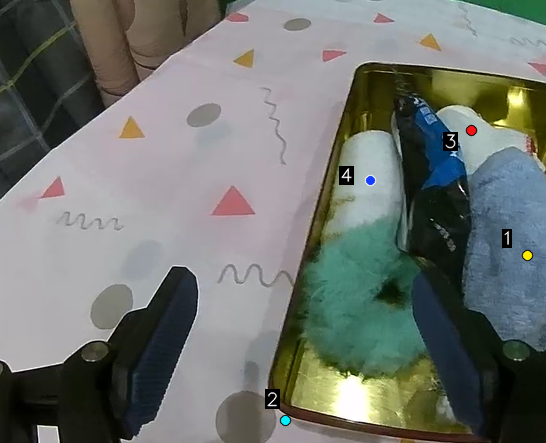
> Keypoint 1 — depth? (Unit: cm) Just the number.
12.8
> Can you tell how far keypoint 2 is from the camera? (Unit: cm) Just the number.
17.8
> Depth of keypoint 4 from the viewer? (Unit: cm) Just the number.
21.5
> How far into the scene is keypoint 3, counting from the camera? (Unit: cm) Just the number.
22.3
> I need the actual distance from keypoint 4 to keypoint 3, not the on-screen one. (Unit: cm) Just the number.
8.1
